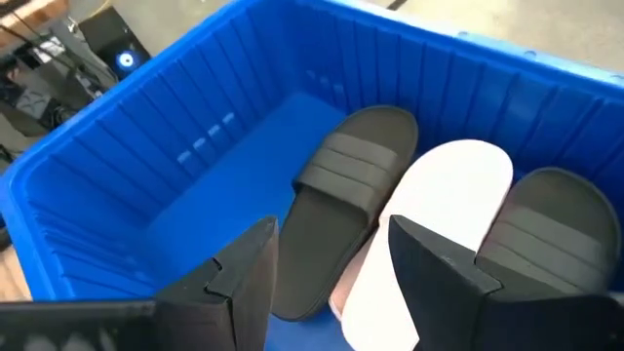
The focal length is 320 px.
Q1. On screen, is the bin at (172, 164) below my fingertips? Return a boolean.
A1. false

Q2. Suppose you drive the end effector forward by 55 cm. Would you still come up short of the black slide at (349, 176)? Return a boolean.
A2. false

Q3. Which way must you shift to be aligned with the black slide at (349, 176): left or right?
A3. right

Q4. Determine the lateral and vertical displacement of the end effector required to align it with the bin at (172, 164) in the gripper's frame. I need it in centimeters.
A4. 22.4 cm left; 10.1 cm down

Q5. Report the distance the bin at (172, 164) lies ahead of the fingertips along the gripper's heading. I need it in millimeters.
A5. ~365 mm

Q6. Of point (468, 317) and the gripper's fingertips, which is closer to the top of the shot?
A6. the gripper's fingertips

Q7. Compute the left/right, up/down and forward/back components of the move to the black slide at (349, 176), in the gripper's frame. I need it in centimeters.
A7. 3.2 cm right; 6.9 cm down; 22.9 cm forward

